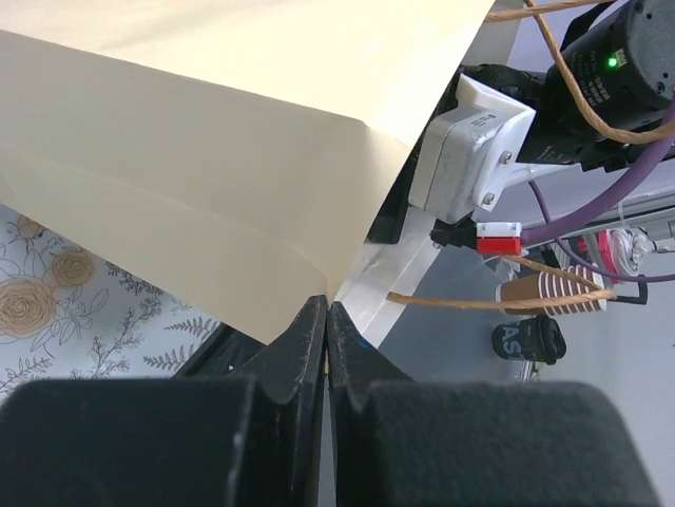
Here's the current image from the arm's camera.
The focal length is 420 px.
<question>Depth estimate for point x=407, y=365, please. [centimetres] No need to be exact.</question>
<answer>Point x=407, y=365 sits about 58 cm away.</answer>
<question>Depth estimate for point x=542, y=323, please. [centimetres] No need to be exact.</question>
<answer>Point x=542, y=323 sits about 73 cm away.</answer>
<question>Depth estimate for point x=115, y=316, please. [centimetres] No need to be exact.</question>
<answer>Point x=115, y=316 sits about 32 cm away.</answer>
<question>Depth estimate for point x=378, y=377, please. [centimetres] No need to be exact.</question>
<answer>Point x=378, y=377 sits about 8 cm away.</answer>
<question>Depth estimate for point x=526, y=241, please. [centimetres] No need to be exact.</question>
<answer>Point x=526, y=241 sits about 19 cm away.</answer>
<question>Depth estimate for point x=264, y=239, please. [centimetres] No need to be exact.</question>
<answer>Point x=264, y=239 sits about 14 cm away.</answer>
